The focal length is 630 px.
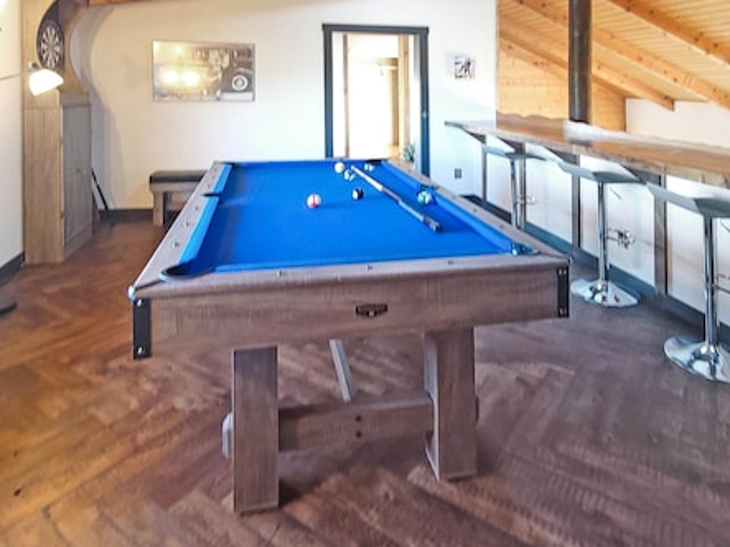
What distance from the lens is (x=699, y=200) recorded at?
2.77 meters

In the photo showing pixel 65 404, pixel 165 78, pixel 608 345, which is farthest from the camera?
pixel 165 78

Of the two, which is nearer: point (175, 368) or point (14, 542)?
point (14, 542)

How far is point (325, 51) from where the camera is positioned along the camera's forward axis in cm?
639

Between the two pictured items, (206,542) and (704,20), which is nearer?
(206,542)

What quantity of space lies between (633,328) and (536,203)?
189 centimetres

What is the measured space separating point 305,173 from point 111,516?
2216 mm

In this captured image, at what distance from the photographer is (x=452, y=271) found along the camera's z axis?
1.64m

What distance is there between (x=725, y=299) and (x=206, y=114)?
16.0 ft

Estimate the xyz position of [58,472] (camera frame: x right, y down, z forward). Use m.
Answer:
(-1.01, 0.65, 2.10)

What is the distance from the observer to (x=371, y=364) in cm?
295

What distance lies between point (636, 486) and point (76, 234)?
15.1ft

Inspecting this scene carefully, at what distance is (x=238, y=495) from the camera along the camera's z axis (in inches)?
74.9

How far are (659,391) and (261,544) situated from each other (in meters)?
1.79

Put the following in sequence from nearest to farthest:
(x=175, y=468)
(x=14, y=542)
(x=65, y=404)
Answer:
(x=14, y=542), (x=175, y=468), (x=65, y=404)

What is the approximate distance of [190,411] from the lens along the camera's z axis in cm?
251

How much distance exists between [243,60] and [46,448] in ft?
15.8

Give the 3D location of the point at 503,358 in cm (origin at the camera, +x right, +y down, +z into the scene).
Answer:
(66, 40, 305)

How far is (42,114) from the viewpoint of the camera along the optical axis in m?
4.59

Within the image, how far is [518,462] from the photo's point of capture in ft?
7.13

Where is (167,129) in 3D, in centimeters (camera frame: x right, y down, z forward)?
(-198, -145, 619)

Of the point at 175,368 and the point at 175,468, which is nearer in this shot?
the point at 175,468

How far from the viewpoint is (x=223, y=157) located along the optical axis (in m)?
6.39
